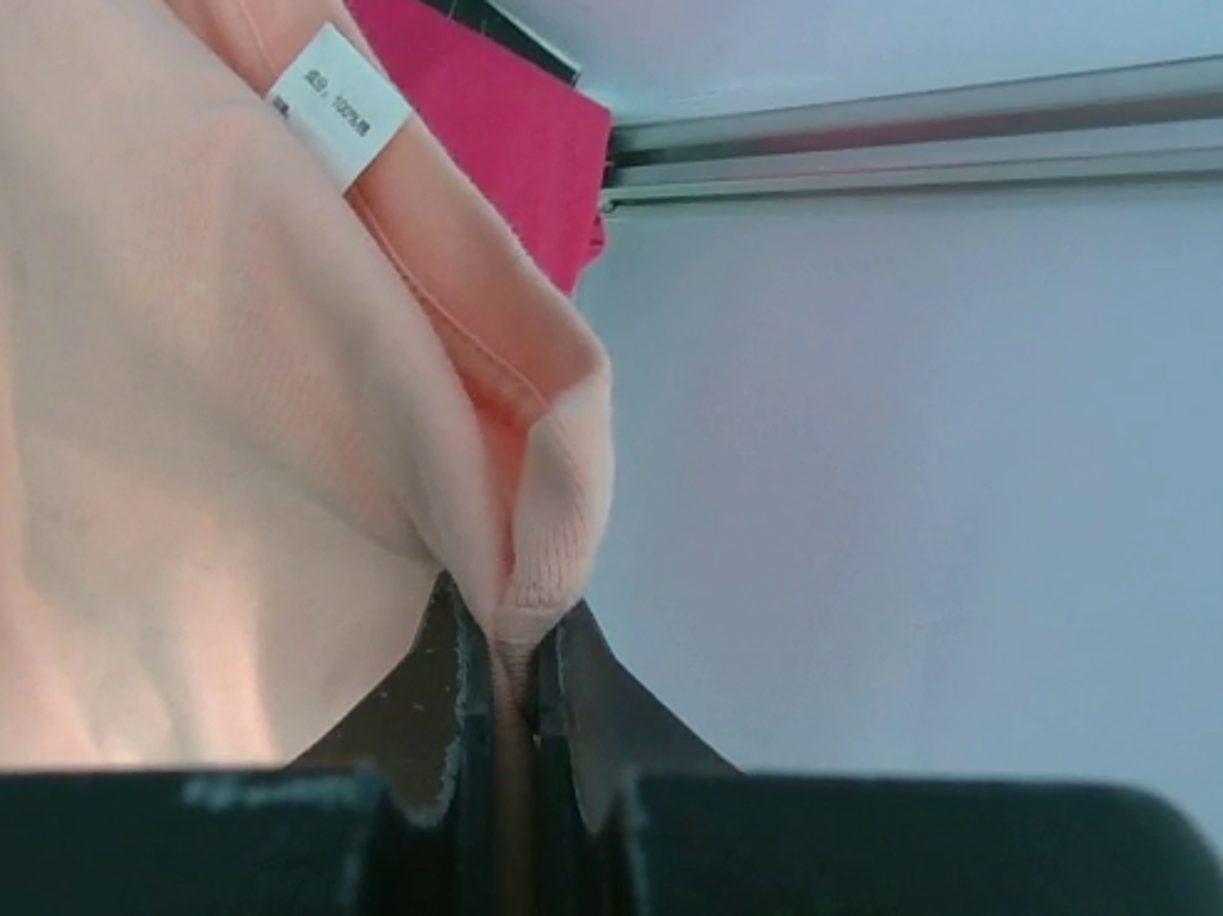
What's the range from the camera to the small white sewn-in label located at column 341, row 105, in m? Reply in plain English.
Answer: The small white sewn-in label located at column 341, row 105 has a depth from the camera of 0.152 m.
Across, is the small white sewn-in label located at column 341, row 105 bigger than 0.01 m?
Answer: yes
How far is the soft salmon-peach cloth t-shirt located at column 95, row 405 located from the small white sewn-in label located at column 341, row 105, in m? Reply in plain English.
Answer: Taking depth into account, the soft salmon-peach cloth t-shirt located at column 95, row 405 and the small white sewn-in label located at column 341, row 105 are 0.067 m apart.
